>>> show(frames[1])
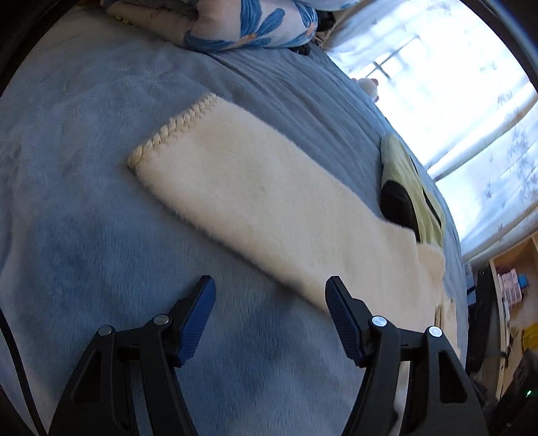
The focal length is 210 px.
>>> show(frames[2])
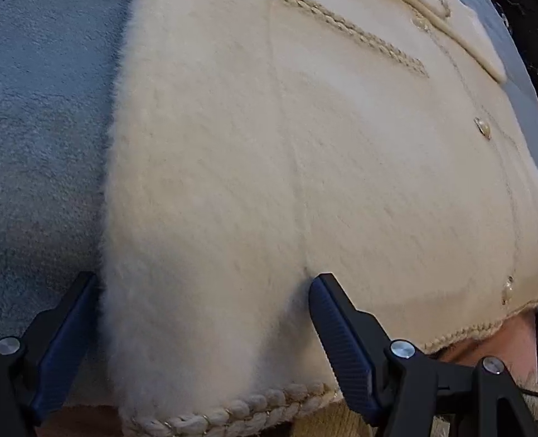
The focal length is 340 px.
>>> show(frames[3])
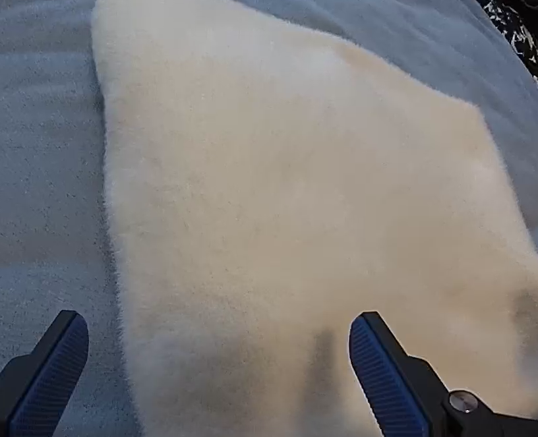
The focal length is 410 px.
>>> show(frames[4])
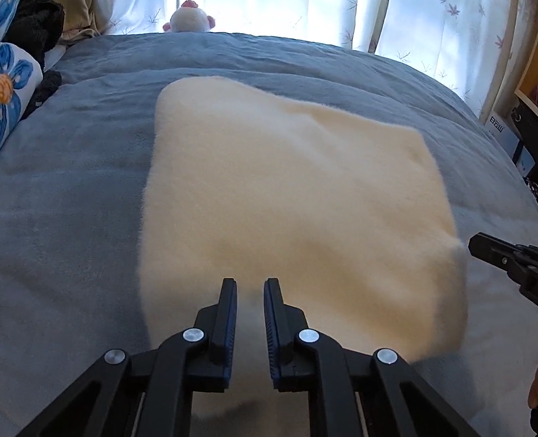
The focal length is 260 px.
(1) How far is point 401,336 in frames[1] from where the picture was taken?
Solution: 6.5 cm
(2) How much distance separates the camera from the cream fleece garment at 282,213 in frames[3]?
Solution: 15.9 cm
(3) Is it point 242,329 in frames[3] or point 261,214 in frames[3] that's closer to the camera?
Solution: point 242,329 in frames[3]
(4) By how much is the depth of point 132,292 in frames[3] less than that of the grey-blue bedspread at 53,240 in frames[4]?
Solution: 7.2 cm
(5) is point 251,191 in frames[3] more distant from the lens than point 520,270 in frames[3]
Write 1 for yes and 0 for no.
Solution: 0
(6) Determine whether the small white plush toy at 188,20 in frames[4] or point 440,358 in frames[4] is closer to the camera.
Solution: point 440,358 in frames[4]
